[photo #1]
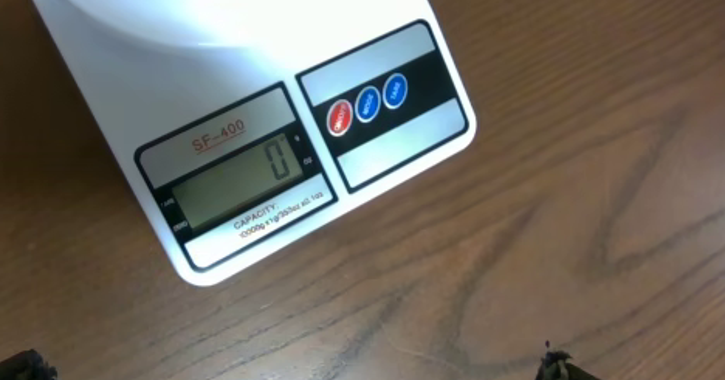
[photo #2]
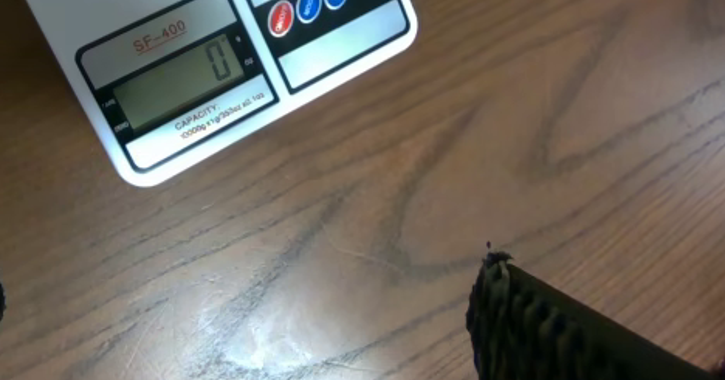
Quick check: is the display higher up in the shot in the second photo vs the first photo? Yes.
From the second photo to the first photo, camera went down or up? Up.
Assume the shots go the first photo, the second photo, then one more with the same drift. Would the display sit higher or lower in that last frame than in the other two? Higher.
